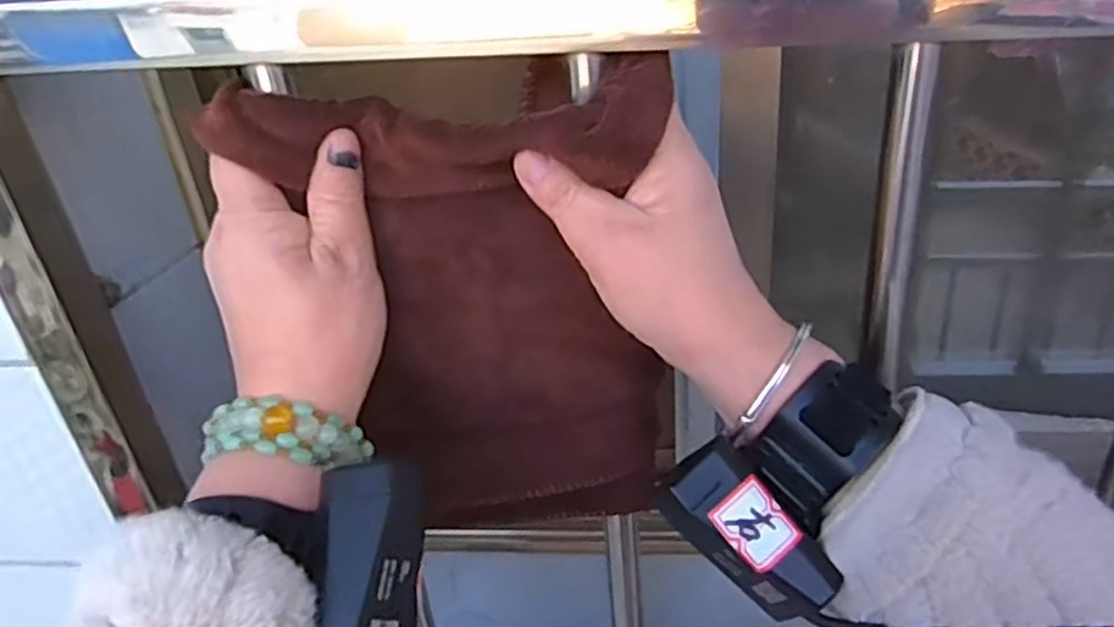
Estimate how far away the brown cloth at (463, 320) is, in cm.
33.2
